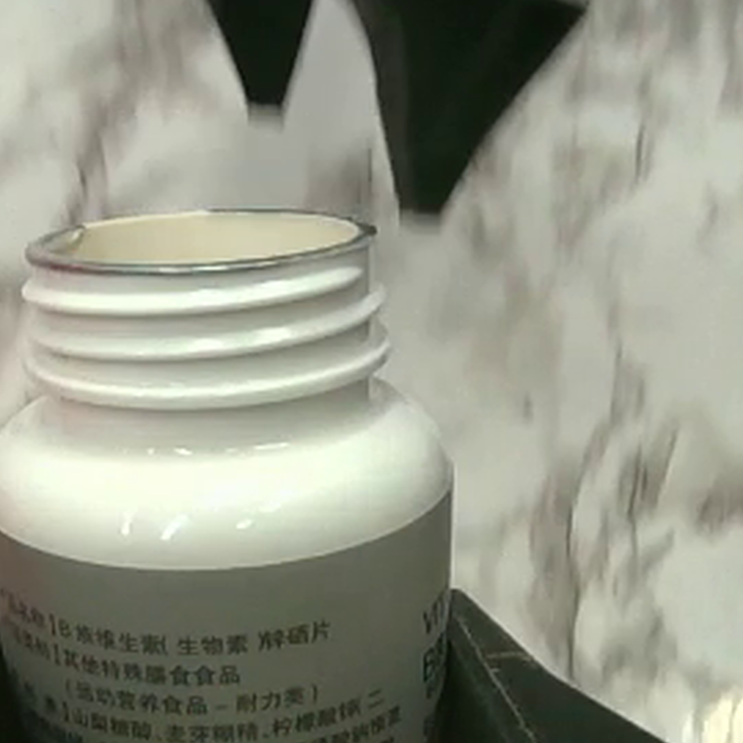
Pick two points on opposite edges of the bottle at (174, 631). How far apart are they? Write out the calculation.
Physical size ≈ 4.6 cm
Endpoints: (1, 631), (444, 631)
Size in pixels = 444 - 1 = 443 px
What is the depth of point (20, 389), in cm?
39.8
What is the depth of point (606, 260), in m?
0.422
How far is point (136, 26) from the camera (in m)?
0.510
